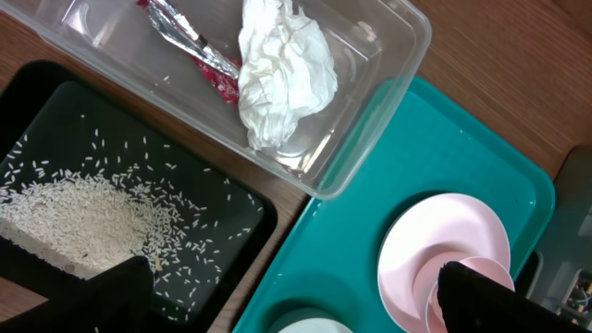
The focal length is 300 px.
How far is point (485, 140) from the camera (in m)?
0.391
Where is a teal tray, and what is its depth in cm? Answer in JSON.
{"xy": [438, 154], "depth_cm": 38.5}
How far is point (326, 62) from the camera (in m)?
0.308
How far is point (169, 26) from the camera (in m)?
0.271
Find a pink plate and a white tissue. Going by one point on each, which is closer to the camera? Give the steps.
Pink plate: pixel (450, 223), depth ≈ 38.5 cm
White tissue: pixel (287, 77), depth ≈ 29.4 cm
Compare the depths: 29.4 < 38.5
Closer: white tissue
